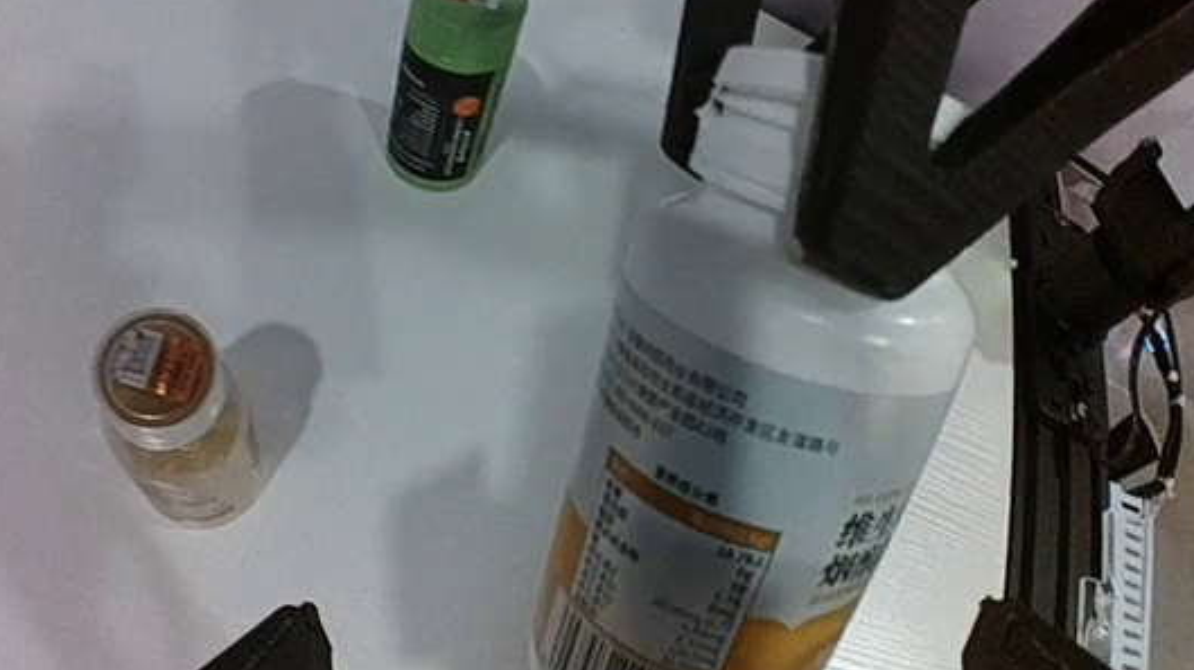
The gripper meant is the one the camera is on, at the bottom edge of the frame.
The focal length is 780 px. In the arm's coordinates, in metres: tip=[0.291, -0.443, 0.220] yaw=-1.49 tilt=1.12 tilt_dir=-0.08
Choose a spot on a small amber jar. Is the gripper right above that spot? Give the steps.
Small amber jar: at (177, 413)
Going straight down, the gripper lands at: (639, 656)
Error right in the picture ≈ -0.099 m
Error up in the picture ≈ 0.065 m
Picture right, in the arm's axes = (cos(yaw), sin(yaw)) = (cos(-1.49), sin(-1.49)) = (0.081, -0.997)
Picture up, in the arm's axes = (-sin(yaw), cos(yaw)) = (0.997, 0.081)
Move = error right × picture right + error up × picture up = -0.099 × (0.081, -0.997) + 0.065 × (0.997, 0.081) = (0.057, 0.104) m
Goal = tip + move = (0.291, -0.443) + (0.057, 0.104) = (0.348, -0.339) m
Length of the move = √(0.057² + 0.104²) = 0.119 m
Lined up (within 0.02 m)? 0.119 ≥ 0.02, so no
